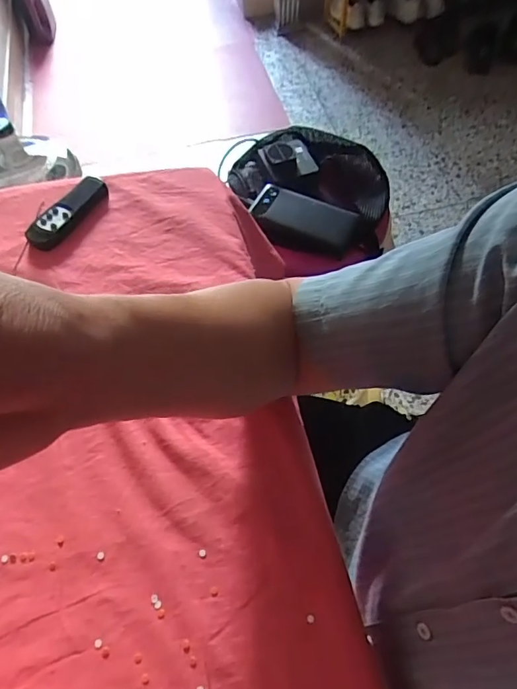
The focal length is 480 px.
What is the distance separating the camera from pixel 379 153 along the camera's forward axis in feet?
6.323

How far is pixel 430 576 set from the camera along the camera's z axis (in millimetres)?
343

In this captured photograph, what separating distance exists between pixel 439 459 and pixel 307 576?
14.2cm

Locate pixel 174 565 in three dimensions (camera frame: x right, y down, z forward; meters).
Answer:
(-0.067, 0.175, 0.377)

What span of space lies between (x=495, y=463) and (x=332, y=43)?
105.68 inches

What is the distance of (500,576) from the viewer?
27.9cm

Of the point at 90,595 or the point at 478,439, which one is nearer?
the point at 478,439

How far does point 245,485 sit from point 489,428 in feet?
0.665

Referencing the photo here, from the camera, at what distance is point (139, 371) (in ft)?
0.704

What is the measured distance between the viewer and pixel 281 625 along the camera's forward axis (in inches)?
14.03

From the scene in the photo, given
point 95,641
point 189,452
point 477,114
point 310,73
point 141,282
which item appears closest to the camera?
point 95,641

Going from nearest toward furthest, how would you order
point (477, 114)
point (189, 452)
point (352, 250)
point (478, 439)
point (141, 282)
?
point (478, 439), point (189, 452), point (141, 282), point (352, 250), point (477, 114)

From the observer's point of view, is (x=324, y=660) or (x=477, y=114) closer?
(x=324, y=660)

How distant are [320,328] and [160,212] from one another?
314 millimetres

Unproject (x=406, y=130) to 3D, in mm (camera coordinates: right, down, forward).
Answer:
(615, -886, 1980)

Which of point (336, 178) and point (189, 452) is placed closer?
point (189, 452)

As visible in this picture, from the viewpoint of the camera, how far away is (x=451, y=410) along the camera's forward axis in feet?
1.042

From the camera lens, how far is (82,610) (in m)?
0.361

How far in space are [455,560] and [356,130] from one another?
6.574 feet

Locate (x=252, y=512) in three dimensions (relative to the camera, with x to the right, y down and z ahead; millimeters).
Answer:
(-5, 140, 399)

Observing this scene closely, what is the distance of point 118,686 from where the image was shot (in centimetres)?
33.8

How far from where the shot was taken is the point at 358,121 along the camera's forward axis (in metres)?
2.044

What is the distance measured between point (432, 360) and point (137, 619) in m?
0.287
